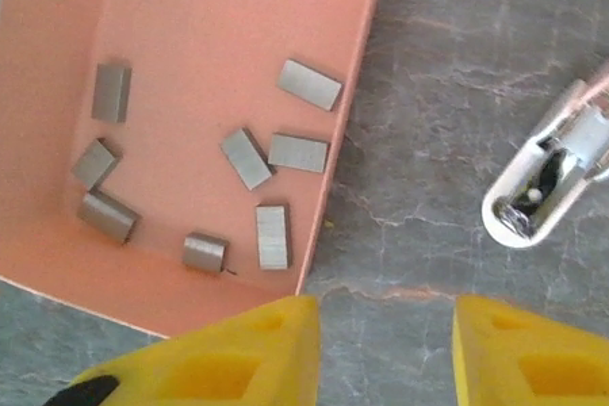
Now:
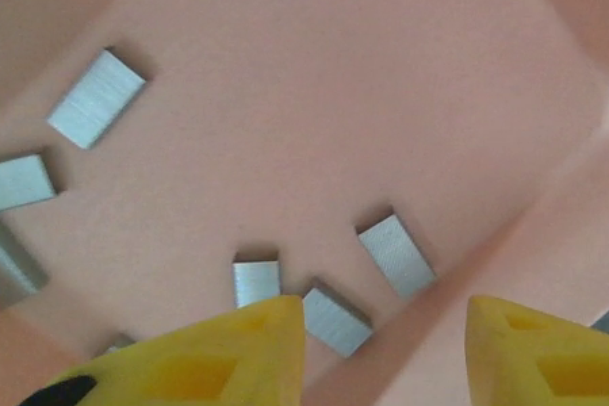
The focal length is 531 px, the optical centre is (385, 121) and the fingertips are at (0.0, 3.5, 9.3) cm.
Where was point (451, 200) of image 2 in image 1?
[325, 35]
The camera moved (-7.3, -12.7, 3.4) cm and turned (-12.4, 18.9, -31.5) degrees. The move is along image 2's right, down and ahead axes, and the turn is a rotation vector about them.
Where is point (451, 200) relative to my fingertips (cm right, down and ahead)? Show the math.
Match in image 1: (325, 35)
Lens distortion: small
Without the rotation = (325, 35) rotated by (12.4, -18.9, 31.5) degrees = (231, -171)
Parallax in y = -171 - 200 = -371 px
Pixels from centre = -171 - 121 = -292 px
Depth = (focal length × move down - pixels from centre × move ahead) / parallax = (531 × (-12.7) - (-292) × 3.4) / (-371) = (-6743.7 - (-992.8)) / (-371) = -5750.9 / (-371) = 15.5 cm
Right of the camera = (x - centre x) × depth / focal length = (451 - 385) × 15.5 / 531 = 1.9 cm
Down from the camera = (y - centre y) × depth / focal length = (200 - 121) × 15.5 / 531 = 2.3 cm
Offset = (right, down, depth) - fingertips = (1.9, 2.3, 15.5) - (0.0, 3.5, 9.3) = (1.9, -1.2, 6.2) cm
Would closing now pinch that exact spot? no
